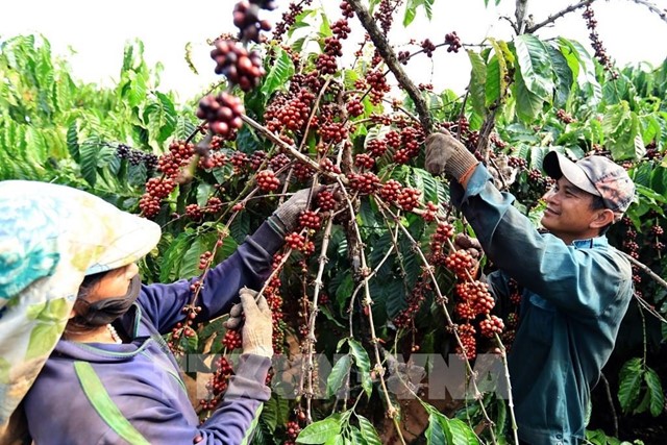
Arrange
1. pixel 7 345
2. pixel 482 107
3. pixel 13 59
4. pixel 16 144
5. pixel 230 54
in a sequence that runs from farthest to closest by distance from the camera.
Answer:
pixel 13 59 > pixel 16 144 > pixel 482 107 > pixel 7 345 > pixel 230 54

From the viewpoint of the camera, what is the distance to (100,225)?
136 centimetres

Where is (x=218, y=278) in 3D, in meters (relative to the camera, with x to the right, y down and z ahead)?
(-0.40, 0.20, 2.03)

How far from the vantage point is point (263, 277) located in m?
2.08

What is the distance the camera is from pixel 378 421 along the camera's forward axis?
2.99 meters

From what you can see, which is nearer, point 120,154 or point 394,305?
point 394,305

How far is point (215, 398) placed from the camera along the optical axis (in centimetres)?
182

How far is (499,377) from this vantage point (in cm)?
225

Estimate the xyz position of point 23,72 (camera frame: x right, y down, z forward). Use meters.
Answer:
(-2.63, -1.27, 4.90)

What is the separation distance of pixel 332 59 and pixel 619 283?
1.22 m

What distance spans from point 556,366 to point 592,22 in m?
1.48

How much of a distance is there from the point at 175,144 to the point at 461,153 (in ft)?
3.18

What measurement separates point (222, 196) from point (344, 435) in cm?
125

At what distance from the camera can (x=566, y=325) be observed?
200 centimetres

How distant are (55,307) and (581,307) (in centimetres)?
152

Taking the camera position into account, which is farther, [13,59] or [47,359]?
[13,59]

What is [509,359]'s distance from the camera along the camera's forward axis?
2.19 metres

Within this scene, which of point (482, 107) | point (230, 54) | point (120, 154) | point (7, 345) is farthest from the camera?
point (120, 154)

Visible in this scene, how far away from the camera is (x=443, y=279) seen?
2.21m

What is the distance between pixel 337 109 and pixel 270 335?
91 cm

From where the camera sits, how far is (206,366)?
2787 millimetres

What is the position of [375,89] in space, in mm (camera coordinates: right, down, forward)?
(144, -455, 1971)

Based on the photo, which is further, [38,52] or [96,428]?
[38,52]
